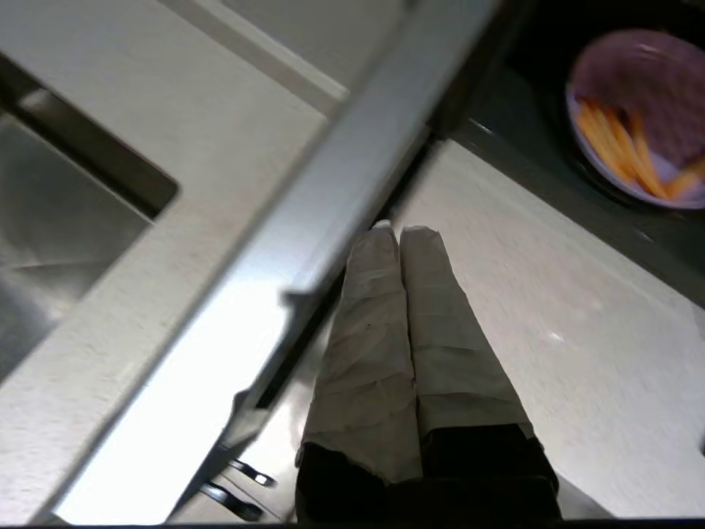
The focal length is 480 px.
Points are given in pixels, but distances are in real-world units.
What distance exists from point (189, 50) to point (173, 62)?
2.3 cm

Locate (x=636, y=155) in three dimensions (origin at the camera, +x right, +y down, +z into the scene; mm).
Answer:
(277, -106, 464)

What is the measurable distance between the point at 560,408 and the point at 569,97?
0.300m

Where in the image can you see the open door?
(291,242)

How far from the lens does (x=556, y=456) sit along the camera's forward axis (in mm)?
448

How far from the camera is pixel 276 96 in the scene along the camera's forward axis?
52.7cm

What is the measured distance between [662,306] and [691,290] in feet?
0.099

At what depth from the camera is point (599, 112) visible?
18.48 inches

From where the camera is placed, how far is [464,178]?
1.707 ft

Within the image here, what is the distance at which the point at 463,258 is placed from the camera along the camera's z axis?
0.494 meters

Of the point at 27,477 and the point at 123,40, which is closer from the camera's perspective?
the point at 27,477

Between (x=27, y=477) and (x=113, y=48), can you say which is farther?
(x=113, y=48)

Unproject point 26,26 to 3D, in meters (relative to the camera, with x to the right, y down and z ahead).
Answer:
(-0.369, -0.268, 0.537)

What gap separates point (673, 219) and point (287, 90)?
41.9 centimetres

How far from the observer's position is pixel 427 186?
1.687 feet

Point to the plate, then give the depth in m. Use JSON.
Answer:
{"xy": [663, 120], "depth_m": 0.485}

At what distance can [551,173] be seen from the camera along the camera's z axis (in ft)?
1.548

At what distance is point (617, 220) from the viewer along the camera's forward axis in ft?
1.556
